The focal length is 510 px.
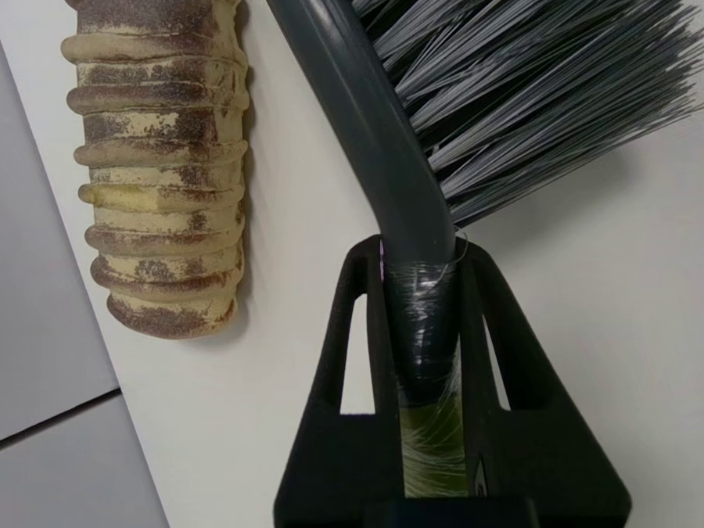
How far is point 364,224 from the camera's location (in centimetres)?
19.3

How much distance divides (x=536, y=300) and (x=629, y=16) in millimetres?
91

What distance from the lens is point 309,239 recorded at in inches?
8.15

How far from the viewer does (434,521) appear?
0.183 feet

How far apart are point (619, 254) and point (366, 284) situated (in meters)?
0.090

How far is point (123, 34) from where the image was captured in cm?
18.1

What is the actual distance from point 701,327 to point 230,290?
0.169 meters

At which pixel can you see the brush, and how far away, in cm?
[375,130], 9.6 cm

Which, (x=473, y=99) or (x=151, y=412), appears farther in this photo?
(x=151, y=412)

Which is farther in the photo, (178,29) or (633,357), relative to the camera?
(178,29)

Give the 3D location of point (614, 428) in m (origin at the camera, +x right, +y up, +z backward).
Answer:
(0.086, -0.054, -0.158)

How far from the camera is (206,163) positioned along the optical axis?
0.621 feet

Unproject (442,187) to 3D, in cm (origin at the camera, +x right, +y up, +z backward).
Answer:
(2.0, 1.6, -10.9)

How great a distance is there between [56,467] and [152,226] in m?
0.150

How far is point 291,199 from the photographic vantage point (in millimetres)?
208

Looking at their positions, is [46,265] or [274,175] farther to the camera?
[46,265]

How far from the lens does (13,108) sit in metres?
0.286

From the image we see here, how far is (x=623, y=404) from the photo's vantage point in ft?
0.511
